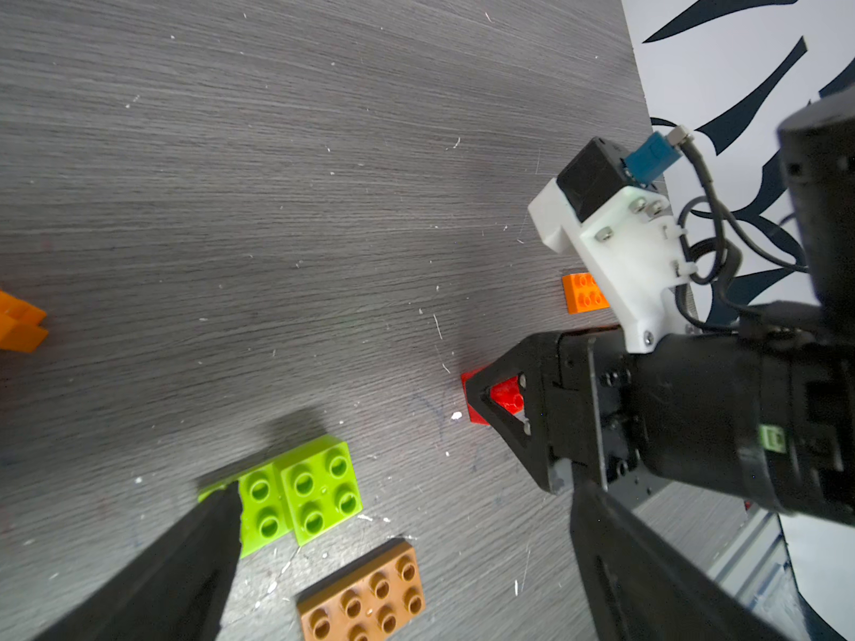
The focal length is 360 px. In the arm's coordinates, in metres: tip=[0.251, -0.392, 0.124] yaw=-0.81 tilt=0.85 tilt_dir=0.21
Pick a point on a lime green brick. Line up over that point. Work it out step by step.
Lime green brick: pixel (317, 493)
Spot straight below the gripper: (310, 467)
Offset right in the picture ≈ 0.004 m
Offset up in the picture ≈ -0.011 m
Picture right, in the arm's axes = (cos(yaw), sin(yaw)) = (cos(-0.81), sin(-0.81)) = (0.689, -0.724)
Picture up, in the arm's axes = (-sin(yaw), cos(yaw)) = (0.724, 0.689)
Move = offset right * picture right + offset up * picture up = 0.004 * (0.689, -0.724) + (-0.011) * (0.724, 0.689) = (-0.005, -0.010) m
Target = tip + move = (0.251, -0.392) + (-0.005, -0.010) = (0.246, -0.402) m
Length of the move = sqrt((-0.005)^2 + (-0.010)^2) = 0.011 m
Already lined up (within 0.02 m)? 0.011 < 0.02, so yes
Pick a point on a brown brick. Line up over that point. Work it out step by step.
Brown brick: pixel (367, 594)
Spot straight below the gripper: (310, 467)
Offset right in the picture ≈ 0.040 m
Offset up in the picture ≈ -0.063 m
Picture right, in the arm's axes = (cos(yaw), sin(yaw)) = (cos(-0.81), sin(-0.81)) = (0.689, -0.724)
Picture up, in the arm's axes = (-sin(yaw), cos(yaw)) = (0.724, 0.689)
Move = offset right * picture right + offset up * picture up = 0.040 * (0.689, -0.724) + (-0.063) * (0.724, 0.689) = (-0.018, -0.072) m
Target = tip + move = (0.251, -0.392) + (-0.018, -0.072) = (0.233, -0.464) m
Length of the move = sqrt((-0.018)^2 + (-0.072)^2) = 0.074 m
Already lined up (within 0.02 m)? 0.074 >= 0.02, so no
